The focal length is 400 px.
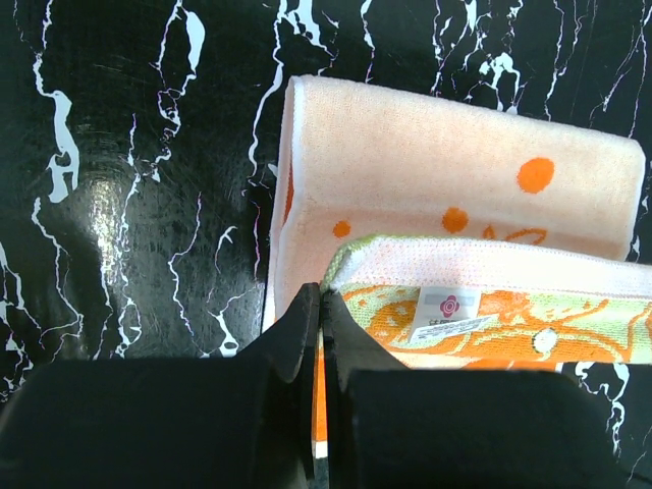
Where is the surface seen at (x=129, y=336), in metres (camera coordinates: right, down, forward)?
(-0.108, 0.048, 0.216)

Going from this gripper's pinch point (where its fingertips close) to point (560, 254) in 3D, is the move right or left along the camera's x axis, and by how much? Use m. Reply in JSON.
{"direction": "right", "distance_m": 0.106}

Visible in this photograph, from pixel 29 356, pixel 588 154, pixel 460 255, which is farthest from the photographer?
pixel 588 154

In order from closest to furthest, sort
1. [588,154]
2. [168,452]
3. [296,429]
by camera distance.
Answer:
[168,452]
[296,429]
[588,154]

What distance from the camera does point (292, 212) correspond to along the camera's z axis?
0.209m

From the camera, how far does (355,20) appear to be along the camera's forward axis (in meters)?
0.215

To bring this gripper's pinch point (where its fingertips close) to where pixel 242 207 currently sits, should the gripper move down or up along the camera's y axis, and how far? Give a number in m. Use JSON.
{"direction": "up", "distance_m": 0.042}

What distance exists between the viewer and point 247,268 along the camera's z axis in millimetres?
227

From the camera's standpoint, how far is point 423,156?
0.227 meters

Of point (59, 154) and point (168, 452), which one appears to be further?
point (59, 154)

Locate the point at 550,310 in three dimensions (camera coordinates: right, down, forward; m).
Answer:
(0.104, 0.029, 0.184)

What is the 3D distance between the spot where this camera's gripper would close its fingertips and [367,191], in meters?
0.092

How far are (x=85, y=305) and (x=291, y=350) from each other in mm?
170

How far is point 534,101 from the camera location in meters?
0.257

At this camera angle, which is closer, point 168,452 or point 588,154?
point 168,452

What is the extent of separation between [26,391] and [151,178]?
188 millimetres

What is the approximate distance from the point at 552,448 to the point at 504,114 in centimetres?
24.5

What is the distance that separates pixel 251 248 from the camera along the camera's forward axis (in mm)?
225

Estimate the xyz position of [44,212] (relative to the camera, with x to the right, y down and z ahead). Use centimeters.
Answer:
(-13.9, -1.8, 19.2)

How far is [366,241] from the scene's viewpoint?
14.3cm

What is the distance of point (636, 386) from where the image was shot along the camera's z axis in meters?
0.349

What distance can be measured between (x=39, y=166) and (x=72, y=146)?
0.018 metres

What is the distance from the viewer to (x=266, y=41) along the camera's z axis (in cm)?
20.4

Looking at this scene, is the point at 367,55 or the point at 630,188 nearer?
the point at 367,55

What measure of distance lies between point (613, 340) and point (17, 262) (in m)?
0.304

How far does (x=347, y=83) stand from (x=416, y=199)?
0.076m

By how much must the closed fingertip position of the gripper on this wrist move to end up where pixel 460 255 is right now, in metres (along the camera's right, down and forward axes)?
(0.055, -0.017, 0.008)
